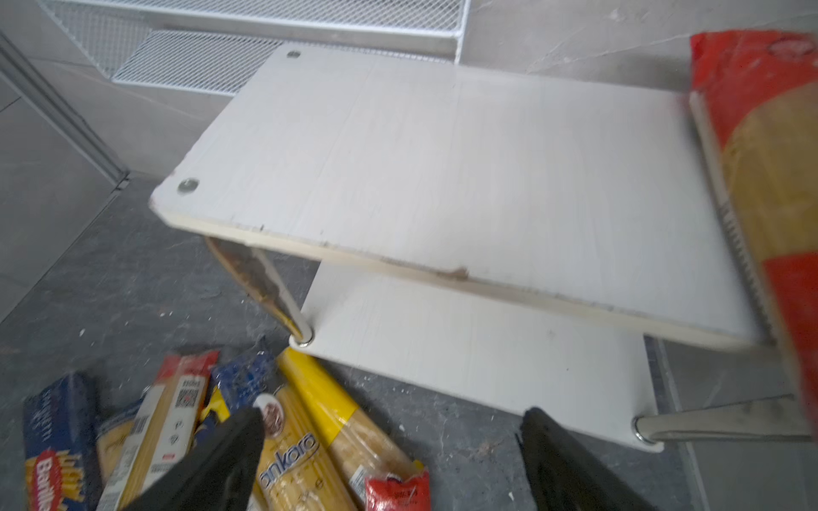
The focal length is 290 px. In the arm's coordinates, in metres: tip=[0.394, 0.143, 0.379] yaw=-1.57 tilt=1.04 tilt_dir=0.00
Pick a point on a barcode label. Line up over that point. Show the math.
Barcode label: pixel (185, 400)
Where the gripper would land: (388, 444)
Gap right in the image ≈ -0.280 m
Gap up in the image ≈ 0.050 m
Image right, in the arm's axes = (cos(yaw), sin(yaw)) = (cos(-1.57), sin(-1.57)) = (0.001, -1.000)
Image up, in the arm's axes = (-sin(yaw), cos(yaw)) = (1.000, 0.001)
Move = gap right * image right + gap up * image up = -0.280 * (0.001, -1.000) + 0.050 * (1.000, 0.001) = (0.050, 0.280) m
Goal = tip + move = (0.394, 0.143) + (0.050, 0.280) = (0.444, 0.423) m
Distance to move = sqrt(0.050^2 + 0.280^2) = 0.284 m
Lined up already (within 0.02 m)? 0.284 >= 0.02, so no
